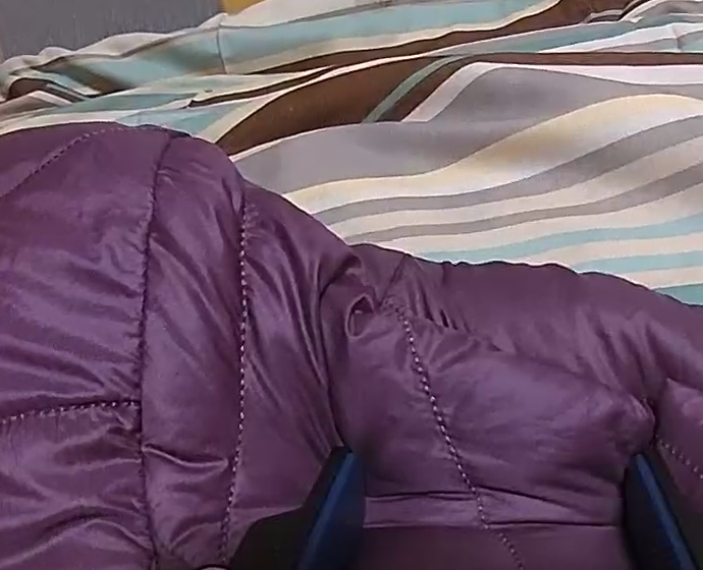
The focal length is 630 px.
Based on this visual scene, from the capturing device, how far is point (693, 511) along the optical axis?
8.3 centimetres

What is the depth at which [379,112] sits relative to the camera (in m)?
0.30

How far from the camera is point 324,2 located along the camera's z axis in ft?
2.40

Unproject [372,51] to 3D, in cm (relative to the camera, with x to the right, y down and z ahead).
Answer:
(1.5, -26.7, 69.1)

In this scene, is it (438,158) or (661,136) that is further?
(438,158)

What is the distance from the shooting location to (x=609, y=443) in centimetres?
10.7

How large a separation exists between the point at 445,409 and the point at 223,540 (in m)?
0.05

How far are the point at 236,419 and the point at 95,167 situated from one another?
0.07 metres

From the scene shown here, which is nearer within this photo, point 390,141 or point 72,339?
point 72,339

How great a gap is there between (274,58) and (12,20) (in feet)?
1.53

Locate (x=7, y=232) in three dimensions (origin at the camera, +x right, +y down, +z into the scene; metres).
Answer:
(-0.077, -0.012, 0.125)

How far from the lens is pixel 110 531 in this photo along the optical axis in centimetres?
10.9

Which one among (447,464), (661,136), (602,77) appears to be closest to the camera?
(447,464)

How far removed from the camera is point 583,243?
199 mm

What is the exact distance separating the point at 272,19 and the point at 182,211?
0.68 meters

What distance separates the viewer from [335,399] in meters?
0.12

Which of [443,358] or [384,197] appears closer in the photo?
[443,358]

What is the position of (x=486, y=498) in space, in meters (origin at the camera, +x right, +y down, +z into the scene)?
(0.024, 0.039, 0.109)

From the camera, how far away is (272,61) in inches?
28.30

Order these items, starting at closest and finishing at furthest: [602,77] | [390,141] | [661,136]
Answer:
[661,136]
[602,77]
[390,141]

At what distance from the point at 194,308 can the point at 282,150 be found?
19.6 centimetres

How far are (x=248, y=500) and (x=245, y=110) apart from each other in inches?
11.86

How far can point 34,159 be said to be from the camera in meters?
0.14
